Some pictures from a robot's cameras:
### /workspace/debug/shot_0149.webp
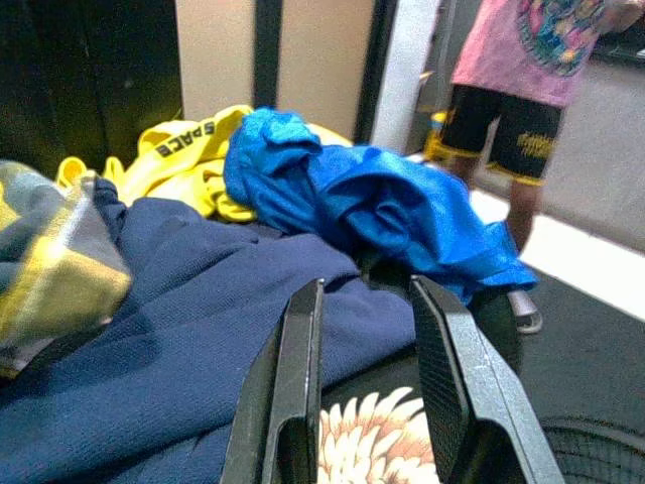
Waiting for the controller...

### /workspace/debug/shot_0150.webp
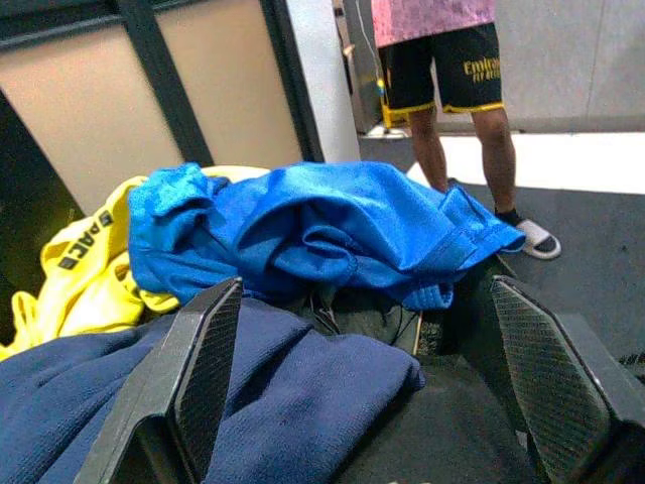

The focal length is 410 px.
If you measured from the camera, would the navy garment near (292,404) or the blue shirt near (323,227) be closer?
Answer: the navy garment
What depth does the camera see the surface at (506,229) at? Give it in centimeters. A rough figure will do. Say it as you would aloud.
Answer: thirty-three centimetres
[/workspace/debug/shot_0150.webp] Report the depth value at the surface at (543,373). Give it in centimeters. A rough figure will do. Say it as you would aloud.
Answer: nine centimetres
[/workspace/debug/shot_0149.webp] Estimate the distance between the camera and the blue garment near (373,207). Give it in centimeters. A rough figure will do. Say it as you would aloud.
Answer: thirty-four centimetres
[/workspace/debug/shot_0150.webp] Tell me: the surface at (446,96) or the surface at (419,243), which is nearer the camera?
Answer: the surface at (419,243)
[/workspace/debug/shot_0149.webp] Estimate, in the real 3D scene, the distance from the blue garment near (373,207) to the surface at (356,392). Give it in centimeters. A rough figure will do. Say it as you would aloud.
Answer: eighteen centimetres
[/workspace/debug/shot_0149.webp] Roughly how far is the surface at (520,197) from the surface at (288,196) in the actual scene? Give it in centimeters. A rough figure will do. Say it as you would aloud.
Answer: one hundred one centimetres
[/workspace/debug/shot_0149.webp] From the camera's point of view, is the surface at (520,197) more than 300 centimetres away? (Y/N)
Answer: N
